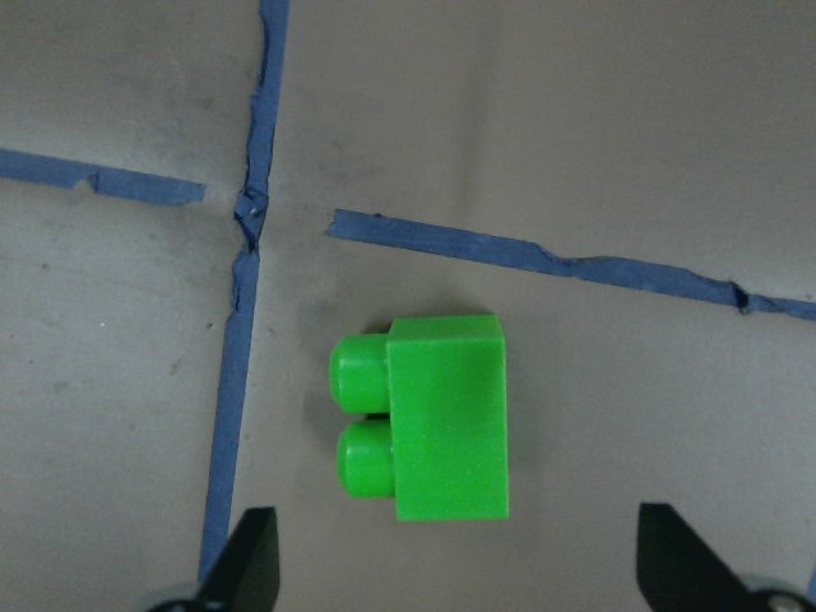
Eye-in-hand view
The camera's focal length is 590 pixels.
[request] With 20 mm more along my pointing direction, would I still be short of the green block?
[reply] yes
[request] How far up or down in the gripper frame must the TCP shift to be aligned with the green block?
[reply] up 5 mm
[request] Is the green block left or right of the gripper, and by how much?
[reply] left 5 mm
